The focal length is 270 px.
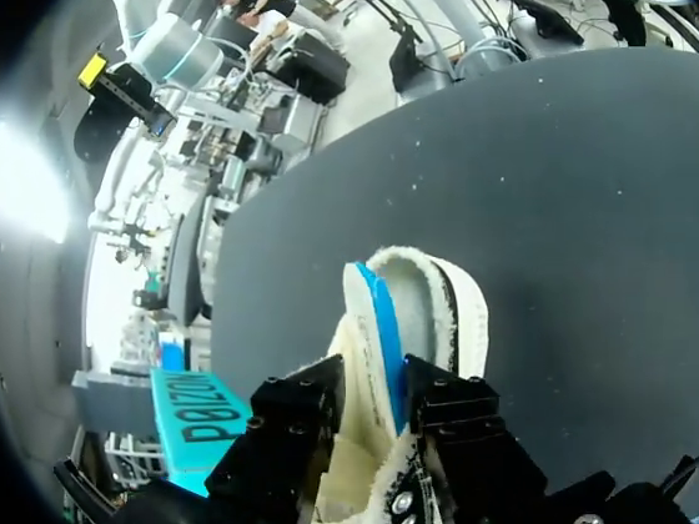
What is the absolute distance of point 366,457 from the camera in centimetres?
10.7

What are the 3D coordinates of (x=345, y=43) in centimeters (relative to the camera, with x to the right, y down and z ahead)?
(-11.5, -239.0, 214.6)

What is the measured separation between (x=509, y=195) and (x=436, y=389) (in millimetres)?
134

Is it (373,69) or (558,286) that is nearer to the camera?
(558,286)

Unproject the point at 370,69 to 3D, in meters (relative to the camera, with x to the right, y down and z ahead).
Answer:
(0.123, -1.496, 1.643)

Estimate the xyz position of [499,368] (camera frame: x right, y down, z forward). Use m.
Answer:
(0.089, 0.065, 0.131)

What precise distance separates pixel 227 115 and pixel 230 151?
1778 millimetres

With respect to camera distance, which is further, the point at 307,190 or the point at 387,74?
the point at 387,74

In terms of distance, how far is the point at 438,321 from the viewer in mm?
118

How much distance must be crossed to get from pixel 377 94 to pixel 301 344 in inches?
67.88

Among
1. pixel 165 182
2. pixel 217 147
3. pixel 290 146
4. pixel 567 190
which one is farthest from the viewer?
pixel 165 182

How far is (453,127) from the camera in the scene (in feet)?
0.615

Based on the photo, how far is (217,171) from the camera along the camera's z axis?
3.080m

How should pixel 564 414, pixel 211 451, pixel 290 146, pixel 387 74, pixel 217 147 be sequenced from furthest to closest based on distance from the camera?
pixel 217 147 > pixel 290 146 > pixel 387 74 > pixel 211 451 > pixel 564 414

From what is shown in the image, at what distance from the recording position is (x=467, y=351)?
11.5 cm

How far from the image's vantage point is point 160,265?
313.1 centimetres

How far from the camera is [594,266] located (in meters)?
0.099

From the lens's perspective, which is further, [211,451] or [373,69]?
[373,69]

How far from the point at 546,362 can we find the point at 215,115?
2.253 metres

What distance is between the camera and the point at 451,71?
2.162 feet

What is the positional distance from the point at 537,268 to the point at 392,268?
8.8 centimetres

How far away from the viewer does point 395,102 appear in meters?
1.343

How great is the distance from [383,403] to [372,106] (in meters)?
1.756
